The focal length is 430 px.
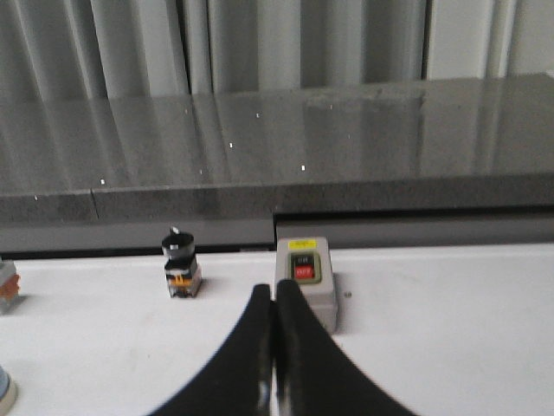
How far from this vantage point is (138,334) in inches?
16.81

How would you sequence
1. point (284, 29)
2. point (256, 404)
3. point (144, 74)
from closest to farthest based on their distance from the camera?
point (256, 404), point (284, 29), point (144, 74)

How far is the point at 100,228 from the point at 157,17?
65.6 cm

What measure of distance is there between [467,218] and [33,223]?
548mm

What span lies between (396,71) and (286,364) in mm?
1091

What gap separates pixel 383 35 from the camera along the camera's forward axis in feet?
3.45

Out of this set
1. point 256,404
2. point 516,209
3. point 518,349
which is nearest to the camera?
point 256,404

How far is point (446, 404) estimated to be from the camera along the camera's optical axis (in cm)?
32.9

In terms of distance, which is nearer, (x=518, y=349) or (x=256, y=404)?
(x=256, y=404)

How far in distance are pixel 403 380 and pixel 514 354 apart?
0.335ft

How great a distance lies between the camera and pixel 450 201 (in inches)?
19.54

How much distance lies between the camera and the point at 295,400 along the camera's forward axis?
0.07 metres

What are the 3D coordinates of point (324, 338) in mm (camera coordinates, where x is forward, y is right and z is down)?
(84, 10, 27)

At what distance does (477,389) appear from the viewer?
339 mm

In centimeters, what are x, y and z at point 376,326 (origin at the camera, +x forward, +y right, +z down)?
(41.2, 9.9, 12.3)

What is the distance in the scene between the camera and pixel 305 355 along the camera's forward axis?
0.253 ft

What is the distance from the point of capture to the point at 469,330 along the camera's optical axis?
398 millimetres

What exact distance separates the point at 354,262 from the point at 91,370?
0.30 metres

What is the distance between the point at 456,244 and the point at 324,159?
199mm

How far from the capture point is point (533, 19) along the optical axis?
970mm

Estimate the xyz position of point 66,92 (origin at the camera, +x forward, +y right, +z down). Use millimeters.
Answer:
(1160, -561, -285)

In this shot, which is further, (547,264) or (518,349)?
(547,264)

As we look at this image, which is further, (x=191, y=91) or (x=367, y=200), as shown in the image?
(x=191, y=91)
